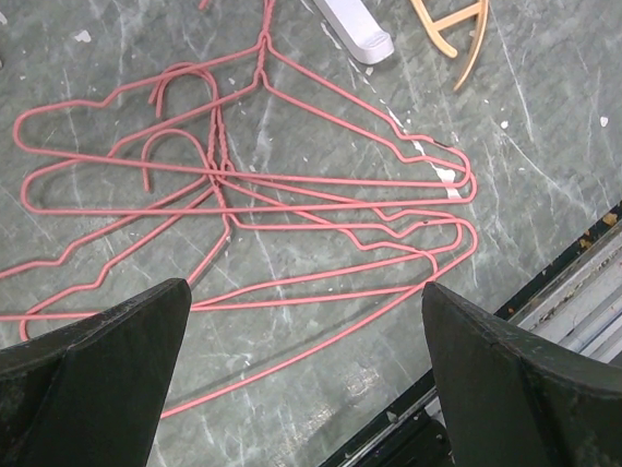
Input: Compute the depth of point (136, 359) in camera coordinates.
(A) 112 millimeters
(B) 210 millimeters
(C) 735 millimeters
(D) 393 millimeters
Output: A
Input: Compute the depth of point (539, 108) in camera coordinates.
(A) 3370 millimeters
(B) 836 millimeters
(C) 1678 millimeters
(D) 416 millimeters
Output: D
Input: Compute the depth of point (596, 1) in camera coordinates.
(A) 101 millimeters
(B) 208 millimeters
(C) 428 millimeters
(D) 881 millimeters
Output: C
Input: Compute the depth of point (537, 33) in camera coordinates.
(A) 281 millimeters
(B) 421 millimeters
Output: B
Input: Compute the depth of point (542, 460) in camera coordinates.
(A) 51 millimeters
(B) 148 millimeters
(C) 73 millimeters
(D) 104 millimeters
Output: C
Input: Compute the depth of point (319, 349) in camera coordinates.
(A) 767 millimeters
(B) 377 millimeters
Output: B
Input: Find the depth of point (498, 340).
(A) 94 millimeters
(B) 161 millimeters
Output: A
